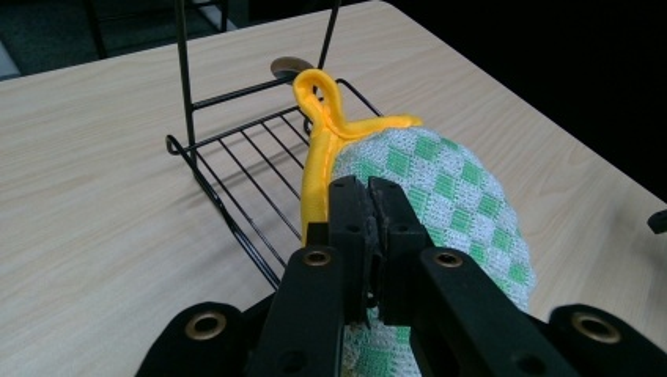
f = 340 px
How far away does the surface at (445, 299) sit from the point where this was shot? 61mm, roughly.
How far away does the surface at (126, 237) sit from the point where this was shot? 212mm, roughly.
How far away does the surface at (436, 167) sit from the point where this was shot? 137mm, roughly.
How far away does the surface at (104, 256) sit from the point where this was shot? 202mm, roughly.
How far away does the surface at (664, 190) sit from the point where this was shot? 455mm, roughly.
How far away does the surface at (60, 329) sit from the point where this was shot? 175mm, roughly.
